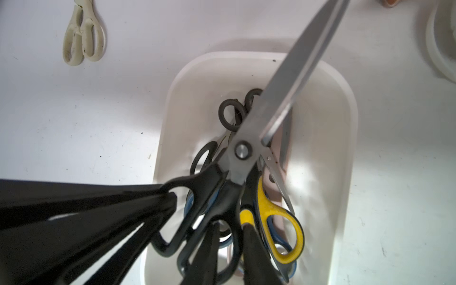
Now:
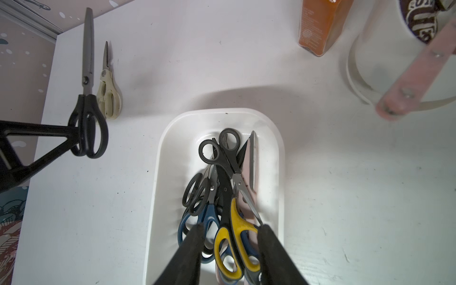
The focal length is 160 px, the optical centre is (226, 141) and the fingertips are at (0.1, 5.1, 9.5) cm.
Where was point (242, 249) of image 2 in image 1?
[268, 235]
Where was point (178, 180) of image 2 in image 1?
[186, 147]
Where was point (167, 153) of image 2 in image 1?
[178, 107]
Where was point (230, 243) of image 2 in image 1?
[255, 228]
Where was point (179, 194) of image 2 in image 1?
[186, 165]
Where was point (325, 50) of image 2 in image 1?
[399, 1]
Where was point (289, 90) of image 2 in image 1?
[342, 48]
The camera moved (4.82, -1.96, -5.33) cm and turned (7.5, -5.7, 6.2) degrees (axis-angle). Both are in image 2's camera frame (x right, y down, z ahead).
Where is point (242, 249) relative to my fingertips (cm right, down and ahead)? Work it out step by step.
In image 1: (268, 235)
Lens distortion: small
Corrected for the turn = (268, 235) rotated by (-7.5, 5.7, -6.2) degrees = (303, 263)
Parallax in x = 303 − 242 = 61 px
Pixels from centre = 303 − 226 = 77 px
Depth = (focal length × move right − pixels from centre × move ahead) ÷ parallax = (160 × 4.82 − 77 × (-5.33)) ÷ 61 = (771.2 − (-410.41)) ÷ 61 = 1181.61 ÷ 61 = 19.4 cm
Right of the camera ≈ 1.8 cm
Down from the camera ≈ 12.2 cm
From the fingertips = (right, down, depth) − fingertips = (1.8, 12.2, 19.4) − (0.1, 5.1, 9.5) = (1.7, 7.1, 9.9) cm
Would closing now pinch that exact spot? no
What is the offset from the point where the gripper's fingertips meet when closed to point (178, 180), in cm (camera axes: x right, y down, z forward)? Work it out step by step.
In image 1: (186, 147)
Lens distortion: small
Corrected for the turn = (186, 147) rotated by (-7.5, 5.7, -6.2) degrees = (204, 171)
Parallax in x = 204 − 178 = 26 px
Pixels from centre = 204 − 226 = -22 px
Depth = (focal length × move right − pixels from centre × move ahead) ÷ parallax = (160 × 4.82 − (-22) × (-5.33)) ÷ 26 = (771.2 − 117.26) ÷ 26 = 653.94 ÷ 26 = 25.2 cm
Right of the camera ≈ -7.7 cm
Down from the camera ≈ 5.7 cm
From the fingertips = (right, down, depth) − fingertips = (-7.7, 5.7, 25.2) − (0.1, 5.1, 9.5) = (-7.8, 0.6, 15.7) cm
Would closing now pinch that exact spot? no
